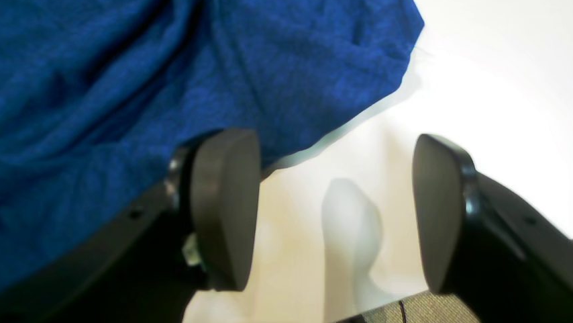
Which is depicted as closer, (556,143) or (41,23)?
(556,143)

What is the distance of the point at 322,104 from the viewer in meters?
0.166

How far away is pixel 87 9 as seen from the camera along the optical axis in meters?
0.210

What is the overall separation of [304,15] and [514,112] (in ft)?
0.330

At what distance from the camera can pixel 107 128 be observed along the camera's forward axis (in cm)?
20.4

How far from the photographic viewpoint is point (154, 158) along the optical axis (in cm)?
19.2

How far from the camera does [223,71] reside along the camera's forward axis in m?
0.184

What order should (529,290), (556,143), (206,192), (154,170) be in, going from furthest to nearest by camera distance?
1. (154,170)
2. (556,143)
3. (206,192)
4. (529,290)

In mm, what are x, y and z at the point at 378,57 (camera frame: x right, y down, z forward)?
(39, -44, 156)

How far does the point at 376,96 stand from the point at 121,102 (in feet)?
0.419

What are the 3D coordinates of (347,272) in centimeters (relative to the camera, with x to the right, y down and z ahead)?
(2.9, 5.3, 16.8)

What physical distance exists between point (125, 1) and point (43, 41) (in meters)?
0.061

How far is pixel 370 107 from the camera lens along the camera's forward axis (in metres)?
0.164

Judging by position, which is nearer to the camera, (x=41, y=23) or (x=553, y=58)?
(x=553, y=58)

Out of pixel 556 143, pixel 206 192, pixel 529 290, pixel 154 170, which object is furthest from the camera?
pixel 154 170

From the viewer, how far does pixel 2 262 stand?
0.761ft

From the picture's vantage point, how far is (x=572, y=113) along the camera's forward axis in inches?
5.37

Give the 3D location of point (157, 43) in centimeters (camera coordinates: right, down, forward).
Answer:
(-6.1, -5.6, 19.1)

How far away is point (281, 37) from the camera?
17.4cm

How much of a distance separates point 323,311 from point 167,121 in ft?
0.400

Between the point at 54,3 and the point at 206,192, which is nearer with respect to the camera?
the point at 206,192

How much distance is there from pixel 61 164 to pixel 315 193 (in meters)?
0.138

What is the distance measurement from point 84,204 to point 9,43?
0.103 metres
